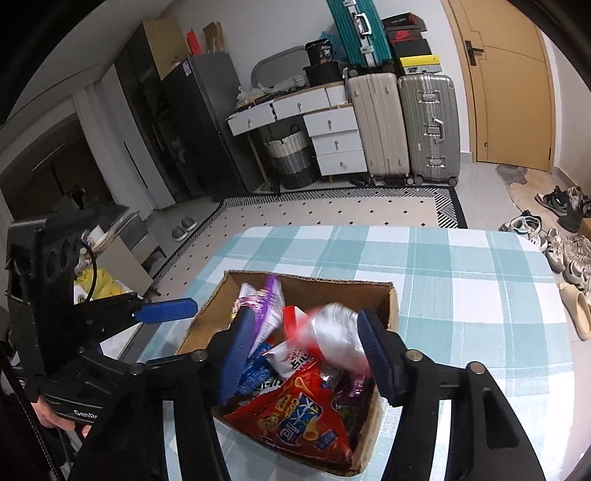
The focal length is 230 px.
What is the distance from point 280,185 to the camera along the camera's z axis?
2.193 m

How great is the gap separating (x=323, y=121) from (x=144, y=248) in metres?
1.747

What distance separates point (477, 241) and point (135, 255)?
1.962 m

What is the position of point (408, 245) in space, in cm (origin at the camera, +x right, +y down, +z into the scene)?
(18.0, -1.8, 37.1)

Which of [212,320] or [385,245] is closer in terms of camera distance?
[212,320]

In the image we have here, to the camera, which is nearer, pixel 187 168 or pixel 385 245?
pixel 385 245

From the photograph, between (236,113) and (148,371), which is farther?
(236,113)

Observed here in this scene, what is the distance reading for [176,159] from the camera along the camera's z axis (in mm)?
2354

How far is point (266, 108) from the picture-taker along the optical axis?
1529 millimetres

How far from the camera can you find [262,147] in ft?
6.682

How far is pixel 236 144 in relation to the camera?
1.934 metres

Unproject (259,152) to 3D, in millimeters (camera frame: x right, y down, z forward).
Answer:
(-462, -1022, 2074)

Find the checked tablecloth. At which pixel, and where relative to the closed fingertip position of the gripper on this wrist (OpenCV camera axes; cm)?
[462, 296], offset (21.9, 2.1, 13.2)

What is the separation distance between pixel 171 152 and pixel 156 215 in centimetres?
117.6

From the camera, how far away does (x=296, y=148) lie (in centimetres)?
179.7

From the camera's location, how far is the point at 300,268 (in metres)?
0.413

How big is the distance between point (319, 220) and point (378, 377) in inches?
56.91

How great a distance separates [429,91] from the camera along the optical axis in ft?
3.495

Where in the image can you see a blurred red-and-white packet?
(332, 333)
